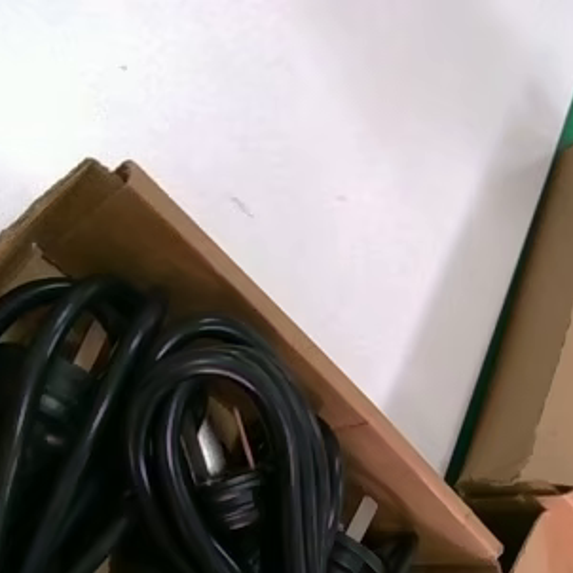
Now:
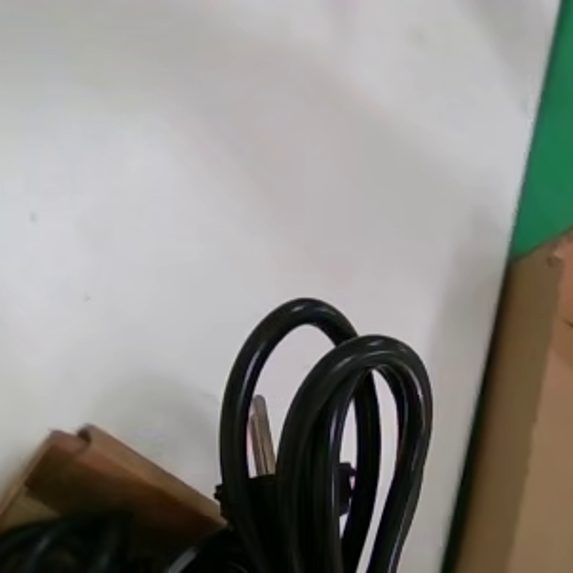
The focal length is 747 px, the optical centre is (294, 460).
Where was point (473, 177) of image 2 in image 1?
[536, 49]
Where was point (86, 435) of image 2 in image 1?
[124, 172]
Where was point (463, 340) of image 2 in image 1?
[507, 215]
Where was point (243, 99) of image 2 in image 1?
out of view
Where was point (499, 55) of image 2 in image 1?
out of view
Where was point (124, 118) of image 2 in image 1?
out of view
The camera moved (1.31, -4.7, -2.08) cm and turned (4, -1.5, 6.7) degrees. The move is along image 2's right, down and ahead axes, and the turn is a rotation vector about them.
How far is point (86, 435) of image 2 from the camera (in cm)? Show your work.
Match in image 1: (124, 172)
Lens distortion: small
Corrected for the turn = (124, 172) rotated by (-4, 1.5, -6.7) degrees = (120, 252)
Shift in y = 252 - 435 = -183 px
Pixels from centre = 252 - 460 = -208 px
Depth = (focal length * move down - pixels from centre * move ahead) / shift = (747 * (-4.7) - (-208) * (-2.08)) / (-183) = (-3510.9 - 432.64) / (-183) = -3943.54 / (-183) = 21.5 cm
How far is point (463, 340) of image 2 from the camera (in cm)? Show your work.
Match in image 1: (507, 215)
Lens distortion: small
Corrected for the turn = (507, 215) rotated by (-4, 1.5, -6.7) degrees = (497, 246)
Shift in y = 246 - 340 = -94 px
Pixels from centre = 246 - 460 = -214 px
Depth = (focal length * move down - pixels from centre * move ahead) / shift = (747 * (-4.7) - (-214) * (-2.08)) / (-94) = (-3510.9 - 445.12) / (-94) = -3956.02 / (-94) = 42.1 cm
